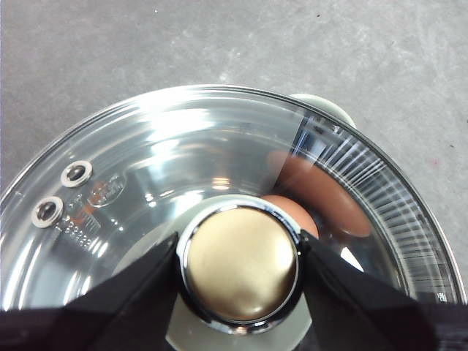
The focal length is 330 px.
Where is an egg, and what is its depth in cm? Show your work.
Position in the image: (291, 208)
Opposite edges: (271, 194), (316, 228)
Size in pixels = sqrt((316 - 271)^2 + (228 - 194)^2) = 56 px
Real size ≈ 3.4 cm
Depth = focal length * real size / size in pixels = 330 * 3.4 / 56 = 20.0 cm
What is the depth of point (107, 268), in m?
0.190
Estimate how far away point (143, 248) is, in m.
0.193
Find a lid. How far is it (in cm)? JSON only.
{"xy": [96, 200], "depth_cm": 18.6}
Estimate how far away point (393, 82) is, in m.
0.428
